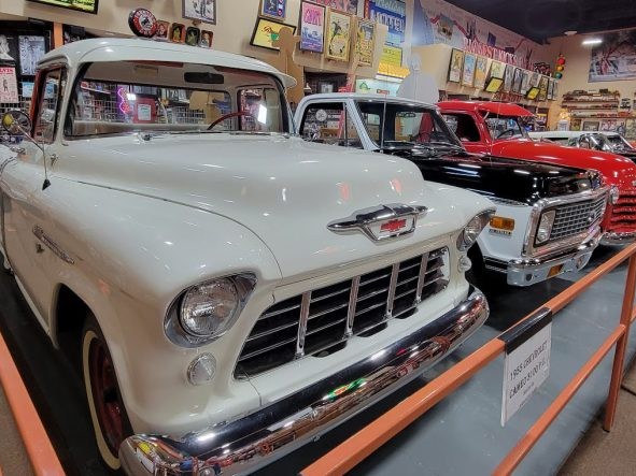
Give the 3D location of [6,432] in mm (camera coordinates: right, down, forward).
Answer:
(-1373, 861, 2026)

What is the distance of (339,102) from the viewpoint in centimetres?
388

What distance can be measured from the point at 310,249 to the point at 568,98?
61.3ft

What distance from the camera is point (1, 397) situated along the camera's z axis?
2253 mm

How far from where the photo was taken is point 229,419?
1.22 m

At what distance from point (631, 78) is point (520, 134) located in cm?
1342

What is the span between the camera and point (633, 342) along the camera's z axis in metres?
2.97

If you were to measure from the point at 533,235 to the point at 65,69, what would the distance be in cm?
277

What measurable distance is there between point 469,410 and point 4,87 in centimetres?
633

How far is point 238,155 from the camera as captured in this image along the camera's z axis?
1827 mm

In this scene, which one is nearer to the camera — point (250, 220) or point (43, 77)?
point (250, 220)

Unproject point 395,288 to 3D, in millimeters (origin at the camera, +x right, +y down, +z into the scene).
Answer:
(307, 200, 1775)

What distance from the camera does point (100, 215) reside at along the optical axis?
1.46m

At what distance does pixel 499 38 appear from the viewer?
14.6m

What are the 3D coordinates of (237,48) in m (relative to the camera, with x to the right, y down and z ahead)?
(-1.27, -2.98, 7.11)

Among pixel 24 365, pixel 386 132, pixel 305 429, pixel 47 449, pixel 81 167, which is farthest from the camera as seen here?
pixel 386 132

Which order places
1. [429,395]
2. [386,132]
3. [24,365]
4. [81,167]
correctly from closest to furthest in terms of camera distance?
[429,395]
[81,167]
[24,365]
[386,132]

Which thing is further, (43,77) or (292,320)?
(43,77)

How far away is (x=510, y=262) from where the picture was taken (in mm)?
2827

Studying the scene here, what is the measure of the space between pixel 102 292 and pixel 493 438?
1.72 metres

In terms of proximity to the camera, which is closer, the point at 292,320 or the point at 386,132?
the point at 292,320

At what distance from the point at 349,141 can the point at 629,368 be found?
256cm

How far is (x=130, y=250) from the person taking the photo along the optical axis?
1.22m
